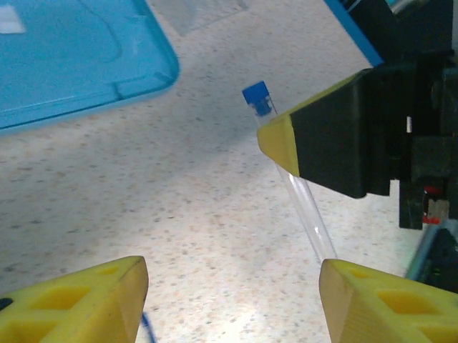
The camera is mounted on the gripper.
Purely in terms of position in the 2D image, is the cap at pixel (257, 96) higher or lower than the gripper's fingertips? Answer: higher
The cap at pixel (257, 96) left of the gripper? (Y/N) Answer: N
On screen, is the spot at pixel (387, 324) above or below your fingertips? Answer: below
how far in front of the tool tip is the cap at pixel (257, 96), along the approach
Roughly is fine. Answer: around 4in
